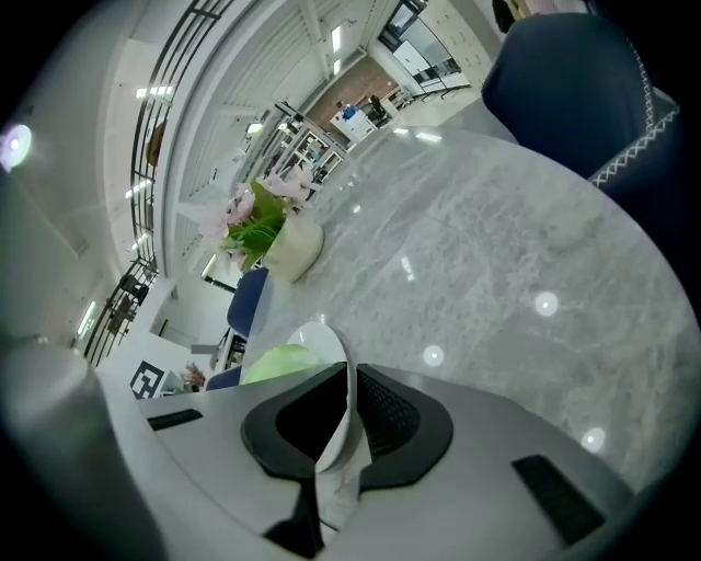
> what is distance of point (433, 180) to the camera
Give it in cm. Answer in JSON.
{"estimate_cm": 14.7}
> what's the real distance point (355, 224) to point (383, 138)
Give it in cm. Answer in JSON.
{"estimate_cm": 30.7}
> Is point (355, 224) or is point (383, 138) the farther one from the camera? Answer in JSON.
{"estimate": "point (383, 138)"}
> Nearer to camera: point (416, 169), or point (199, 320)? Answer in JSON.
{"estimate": "point (416, 169)"}
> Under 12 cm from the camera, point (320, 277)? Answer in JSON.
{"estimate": false}
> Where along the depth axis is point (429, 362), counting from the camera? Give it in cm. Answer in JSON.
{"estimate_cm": 8.8}
